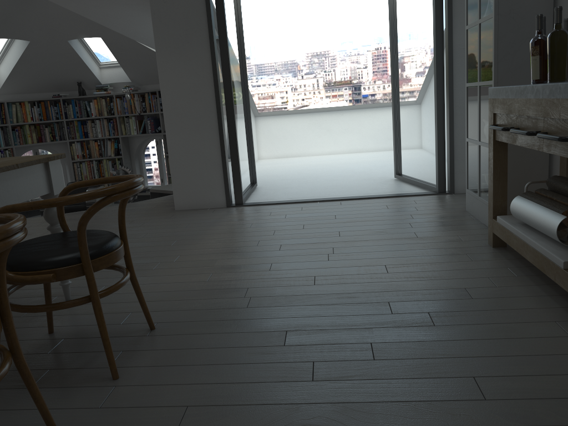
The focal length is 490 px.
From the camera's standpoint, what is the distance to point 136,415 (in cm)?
162

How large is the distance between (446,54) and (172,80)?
2542 millimetres

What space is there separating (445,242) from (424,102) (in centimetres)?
1961

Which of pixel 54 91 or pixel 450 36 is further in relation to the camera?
pixel 54 91

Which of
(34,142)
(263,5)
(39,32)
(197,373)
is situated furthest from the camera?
(263,5)

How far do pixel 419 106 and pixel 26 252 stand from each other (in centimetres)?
2140

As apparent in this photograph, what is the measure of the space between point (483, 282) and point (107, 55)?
21864 mm

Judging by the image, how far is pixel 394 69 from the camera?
17.7ft

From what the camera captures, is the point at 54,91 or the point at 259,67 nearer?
the point at 54,91

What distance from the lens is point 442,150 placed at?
15.1ft

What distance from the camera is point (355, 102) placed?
20740 millimetres

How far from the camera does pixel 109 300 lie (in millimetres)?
2654

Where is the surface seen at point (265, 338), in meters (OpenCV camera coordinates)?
(-0.08, 0.59, 2.08)

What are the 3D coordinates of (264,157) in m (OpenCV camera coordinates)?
(-0.34, -0.71, 8.69)

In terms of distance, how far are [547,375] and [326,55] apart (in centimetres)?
2015

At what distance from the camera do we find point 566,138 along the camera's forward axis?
195cm

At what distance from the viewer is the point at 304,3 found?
2052 cm

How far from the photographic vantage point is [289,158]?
27.8 ft

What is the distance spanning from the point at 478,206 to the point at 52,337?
115 inches

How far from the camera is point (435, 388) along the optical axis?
1.64 metres

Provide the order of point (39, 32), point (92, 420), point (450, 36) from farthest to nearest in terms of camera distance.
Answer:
1. point (39, 32)
2. point (450, 36)
3. point (92, 420)

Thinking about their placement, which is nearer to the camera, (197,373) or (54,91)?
(197,373)

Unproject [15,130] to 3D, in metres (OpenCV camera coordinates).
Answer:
(-4.66, -1.18, 8.55)
